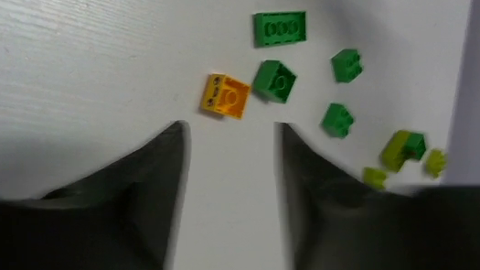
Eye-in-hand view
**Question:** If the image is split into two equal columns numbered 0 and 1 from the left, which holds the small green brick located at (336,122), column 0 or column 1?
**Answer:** column 1

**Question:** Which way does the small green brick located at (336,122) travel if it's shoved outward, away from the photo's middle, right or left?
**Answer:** right

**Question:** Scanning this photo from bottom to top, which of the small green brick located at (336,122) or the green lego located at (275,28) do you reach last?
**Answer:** the green lego

